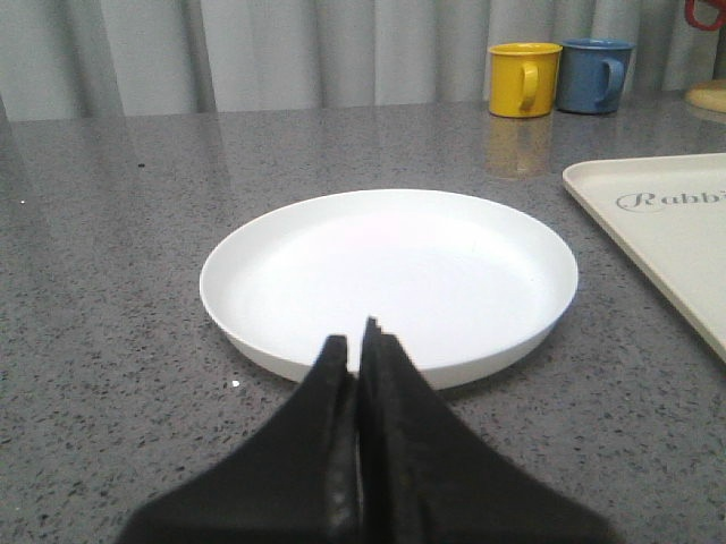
I want to know how far the white plate at (389, 278) is from the camera. I need it in cm. Format: JSON -> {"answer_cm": 30.0}
Depth of the surface at (644, 240) from the viewer? I need it in cm. Format: JSON -> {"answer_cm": 32.2}
For this image, is the surface at (128, 491) less than 40 cm away from the camera? Format: JSON -> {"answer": true}
Camera-to-surface at (111, 230) range? I need it in cm. Format: JSON -> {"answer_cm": 38.1}
Compute the depth of the surface at (571, 424) in camera coordinates. I need it in cm. Format: JSON -> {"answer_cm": 20.0}
Estimate how far the white plate at (389, 278) lies from the surface at (111, 230) in the physical scene. I need it in cm. Format: JSON -> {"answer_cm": 20.4}
